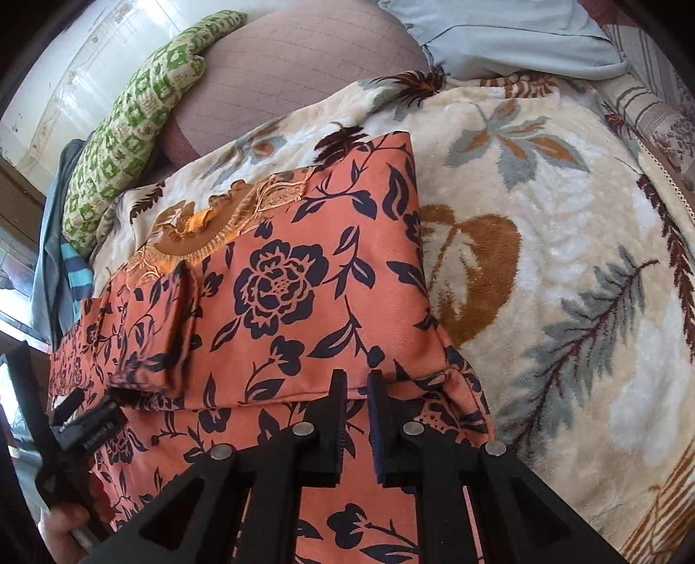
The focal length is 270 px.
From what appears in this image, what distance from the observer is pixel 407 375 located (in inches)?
5.00

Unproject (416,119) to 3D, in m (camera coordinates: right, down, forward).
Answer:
(0.071, -0.207, 0.239)

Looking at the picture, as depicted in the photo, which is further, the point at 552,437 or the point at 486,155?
the point at 486,155

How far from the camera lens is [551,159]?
0.559 ft

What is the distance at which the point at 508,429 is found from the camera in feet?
0.387

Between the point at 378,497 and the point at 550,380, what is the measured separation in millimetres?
114

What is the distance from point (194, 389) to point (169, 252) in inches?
6.83

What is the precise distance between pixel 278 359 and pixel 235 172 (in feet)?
0.911

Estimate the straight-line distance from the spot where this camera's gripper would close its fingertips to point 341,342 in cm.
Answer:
2.7

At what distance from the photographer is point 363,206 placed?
0.539 ft

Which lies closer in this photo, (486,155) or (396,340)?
(396,340)

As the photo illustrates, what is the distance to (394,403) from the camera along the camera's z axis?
0.095 metres

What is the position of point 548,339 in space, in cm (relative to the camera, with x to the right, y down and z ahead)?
(11.8, 2.0, 12.9)

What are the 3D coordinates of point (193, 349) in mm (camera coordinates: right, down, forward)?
(-126, 35, 184)

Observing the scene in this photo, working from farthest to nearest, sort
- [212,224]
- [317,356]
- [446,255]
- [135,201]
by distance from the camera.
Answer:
1. [135,201]
2. [212,224]
3. [446,255]
4. [317,356]

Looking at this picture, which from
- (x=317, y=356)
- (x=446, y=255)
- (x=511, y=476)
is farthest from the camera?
(x=446, y=255)

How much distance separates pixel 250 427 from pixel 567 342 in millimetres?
211

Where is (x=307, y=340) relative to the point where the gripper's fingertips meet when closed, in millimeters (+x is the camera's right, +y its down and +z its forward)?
(-28, -15, 30)

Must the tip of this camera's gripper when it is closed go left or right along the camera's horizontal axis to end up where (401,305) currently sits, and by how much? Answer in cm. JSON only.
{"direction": "right", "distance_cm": 2.4}

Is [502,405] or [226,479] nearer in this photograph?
[226,479]

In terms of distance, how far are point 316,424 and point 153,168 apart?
616mm

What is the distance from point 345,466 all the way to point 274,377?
2.70 inches

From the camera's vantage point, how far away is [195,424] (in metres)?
0.170

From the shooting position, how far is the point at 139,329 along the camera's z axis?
19.5 centimetres

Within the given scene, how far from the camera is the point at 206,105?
0.310m

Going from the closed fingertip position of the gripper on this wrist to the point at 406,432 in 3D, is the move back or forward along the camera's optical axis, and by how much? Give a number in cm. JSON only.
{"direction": "back", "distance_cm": 5.4}

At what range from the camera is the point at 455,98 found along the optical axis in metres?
0.224
